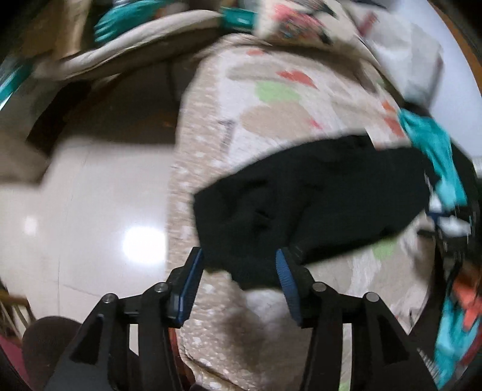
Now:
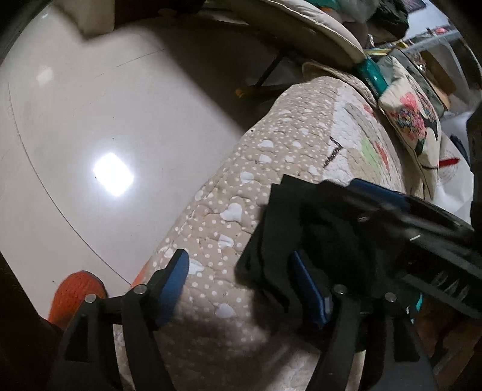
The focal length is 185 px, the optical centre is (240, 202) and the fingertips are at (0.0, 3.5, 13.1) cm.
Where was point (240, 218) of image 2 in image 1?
[192, 233]
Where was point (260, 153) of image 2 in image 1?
[181, 182]
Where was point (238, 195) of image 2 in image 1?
[182, 220]
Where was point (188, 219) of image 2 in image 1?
[170, 252]
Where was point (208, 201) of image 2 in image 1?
[172, 234]
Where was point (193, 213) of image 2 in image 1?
[170, 247]
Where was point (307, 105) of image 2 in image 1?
[194, 109]
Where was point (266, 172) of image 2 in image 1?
[189, 193]
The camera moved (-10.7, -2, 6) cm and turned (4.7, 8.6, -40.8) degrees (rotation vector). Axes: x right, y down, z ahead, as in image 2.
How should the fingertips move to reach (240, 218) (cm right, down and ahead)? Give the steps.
Same point in image 1: (192, 233)
Lens distortion: small
Corrected for the turn = (192, 233) rotated by (-4.7, -8.6, 40.8) degrees = (148, 198)
Disparity in x = 148 - 240 = -92 px
Pixels from centre = 148 - 240 = -92 px
Depth = (focal length * move right - pixels from centre * move ahead) / disparity = (185 * (-10.7) - (-92) * 6) / (-92) = (-1979.5 - (-552)) / (-92) = -1427.5 / (-92) = 15.5 cm
Right of the camera = (x - centre x) * depth / focal length = (240 - 240) * 15.5 / 185 = 0.0 cm
Down from the camera = (y - centre y) * depth / focal length = (218 - 202) * 15.5 / 185 = 1.3 cm
From the fingertips = (right, down, depth) - fingertips = (0.0, 1.3, 15.5) - (0.0, 3.5, 13.1) = (0.0, -2.2, 2.4) cm
Is that point where the fingertips would close? no
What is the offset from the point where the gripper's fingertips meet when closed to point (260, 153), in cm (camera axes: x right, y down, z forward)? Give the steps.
Same point in image 1: (181, 182)
Lens distortion: small
Corrected for the turn = (181, 182) rotated by (-4.7, -8.6, 40.8) degrees = (176, 151)
Disparity in x = 176 - 260 = -84 px
Pixels from centre = 176 - 240 = -64 px
Depth = (focal length * move right - pixels from centre * move ahead) / disparity = (185 * (-10.7) - (-64) * 6) / (-84) = (-1979.5 - (-384)) / (-84) = -1595.5 / (-84) = 19.0 cm
Right of the camera: about 2.1 cm
Down from the camera: about -5.2 cm
From the fingertips = (right, down, depth) - fingertips = (2.1, -5.2, 19.0) - (0.0, 3.5, 13.1) = (2.1, -8.7, 5.9) cm
Is that point where the fingertips would close? no
